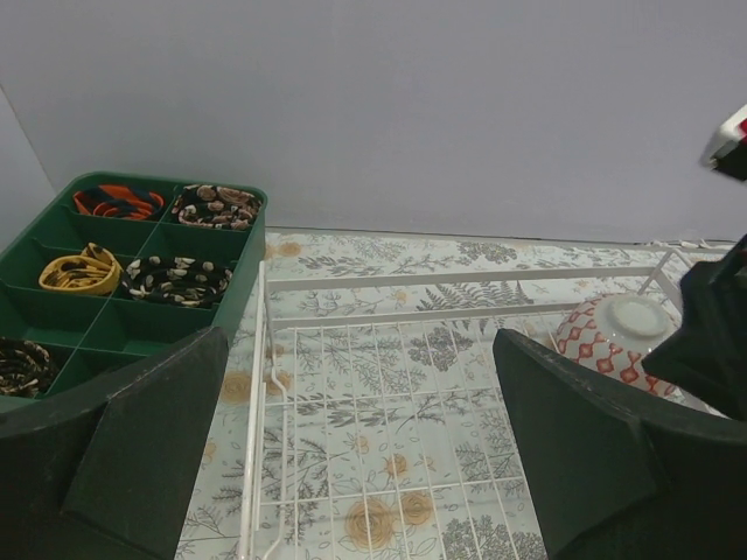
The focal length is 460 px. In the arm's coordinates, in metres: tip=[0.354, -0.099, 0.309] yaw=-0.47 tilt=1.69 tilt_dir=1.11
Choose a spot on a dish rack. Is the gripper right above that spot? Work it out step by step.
Dish rack: pixel (400, 414)
Spot straight below the gripper: below the image
Offset right in the image ≈ 0.063 m
Offset up in the image ≈ 0.141 m
Image right, in the arm's axes = (cos(yaw), sin(yaw)) = (cos(-0.47), sin(-0.47)) = (0.892, -0.453)
Image up, in the arm's axes = (-sin(yaw), cos(yaw)) = (0.453, 0.892)
Move = offset right * image right + offset up * image up = 0.063 * (0.892, -0.453) + 0.141 * (0.453, 0.892) = (0.120, 0.097) m
New position = tip + move = (0.354, -0.099) + (0.120, 0.097) = (0.474, -0.002) m
Distance to move = sqrt(0.120^2 + 0.097^2) = 0.154 m
Lined up (within 0.02 m)? 0.154 >= 0.02, so no
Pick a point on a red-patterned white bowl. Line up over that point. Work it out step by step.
Red-patterned white bowl: pixel (611, 331)
Spot straight below the gripper: below the image
Offset right in the image ≈ 0.243 m
Offset up in the image ≈ 0.176 m
Image right, in the arm's axes = (cos(yaw), sin(yaw)) = (cos(-0.47), sin(-0.47)) = (0.892, -0.453)
Image up, in the arm's axes = (-sin(yaw), cos(yaw)) = (0.453, 0.892)
Move = offset right * image right + offset up * image up = 0.243 * (0.892, -0.453) + 0.176 * (0.453, 0.892) = (0.296, 0.047) m
New position = tip + move = (0.354, -0.099) + (0.296, 0.047) = (0.650, -0.052) m
Distance to move = sqrt(0.296^2 + 0.047^2) = 0.300 m
Lined up to begin with (within 0.02 m)? 0.300 >= 0.02, so no
